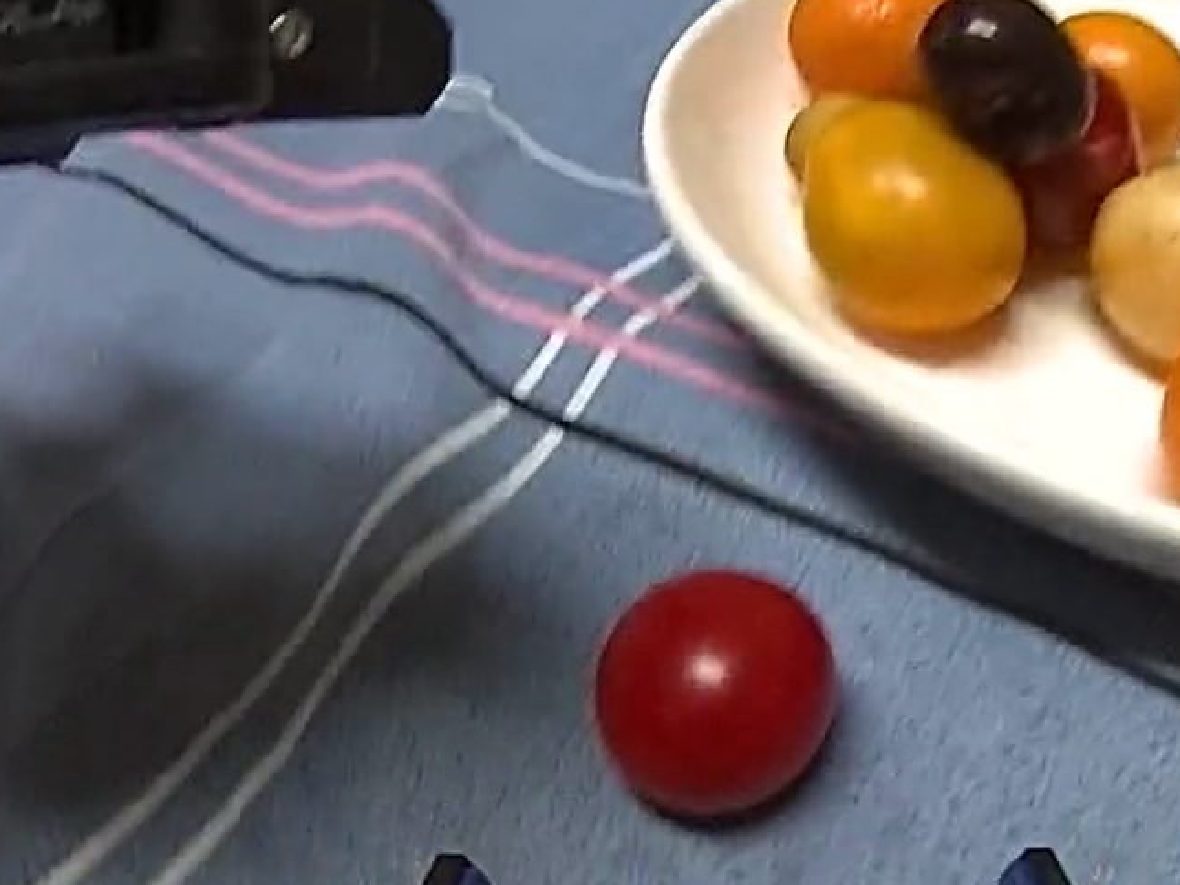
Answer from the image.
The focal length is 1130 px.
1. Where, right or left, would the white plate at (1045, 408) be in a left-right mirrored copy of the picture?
left
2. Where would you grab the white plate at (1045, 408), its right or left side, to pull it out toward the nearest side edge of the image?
right
